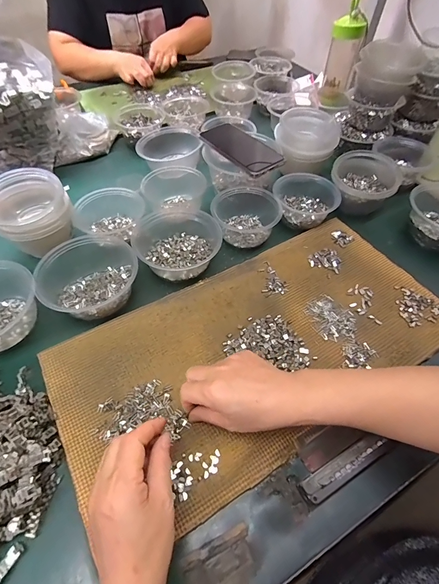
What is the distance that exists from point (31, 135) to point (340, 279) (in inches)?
24.40

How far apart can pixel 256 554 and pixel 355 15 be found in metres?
0.982

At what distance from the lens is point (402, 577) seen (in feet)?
0.968

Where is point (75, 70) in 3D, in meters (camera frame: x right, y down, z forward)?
(-0.420, -0.645, 0.912)

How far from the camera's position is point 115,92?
2.821ft

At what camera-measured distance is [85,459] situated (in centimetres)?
33.3

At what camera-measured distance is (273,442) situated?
1.128 ft

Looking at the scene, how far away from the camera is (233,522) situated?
309mm

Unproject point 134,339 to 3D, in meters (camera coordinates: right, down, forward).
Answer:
(-0.114, 0.064, 0.422)

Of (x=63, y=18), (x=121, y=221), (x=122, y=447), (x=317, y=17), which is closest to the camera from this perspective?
(x=122, y=447)

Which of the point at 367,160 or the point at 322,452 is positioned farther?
the point at 367,160

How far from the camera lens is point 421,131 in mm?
664

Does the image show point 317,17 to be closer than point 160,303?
No

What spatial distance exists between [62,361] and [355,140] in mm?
669

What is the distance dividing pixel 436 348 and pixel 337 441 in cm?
19.8

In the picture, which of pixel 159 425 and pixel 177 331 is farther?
pixel 177 331

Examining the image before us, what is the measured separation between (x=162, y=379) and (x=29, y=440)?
151mm

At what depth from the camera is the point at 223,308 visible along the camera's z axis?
0.460m

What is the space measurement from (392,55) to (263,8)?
2.746 feet

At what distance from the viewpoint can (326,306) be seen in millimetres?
453

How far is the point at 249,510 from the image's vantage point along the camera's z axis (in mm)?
312

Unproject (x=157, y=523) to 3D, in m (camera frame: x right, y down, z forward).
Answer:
(-0.049, 0.183, 0.246)

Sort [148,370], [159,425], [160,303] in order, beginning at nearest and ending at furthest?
1. [159,425]
2. [148,370]
3. [160,303]
